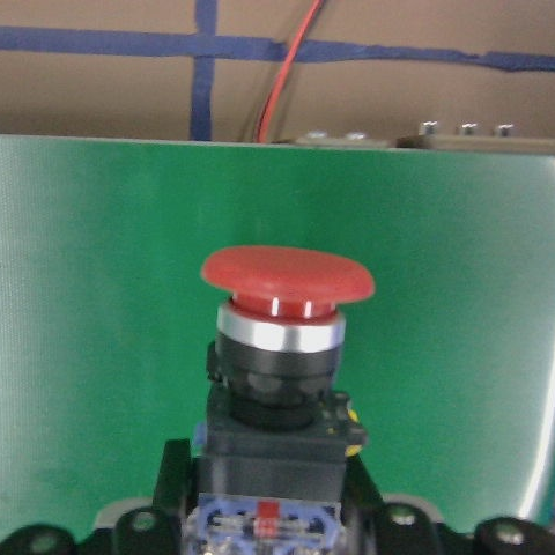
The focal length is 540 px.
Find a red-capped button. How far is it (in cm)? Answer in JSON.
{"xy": [278, 282], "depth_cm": 12.5}
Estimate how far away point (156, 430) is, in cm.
20.3
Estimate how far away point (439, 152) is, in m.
0.188
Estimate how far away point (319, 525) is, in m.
0.129
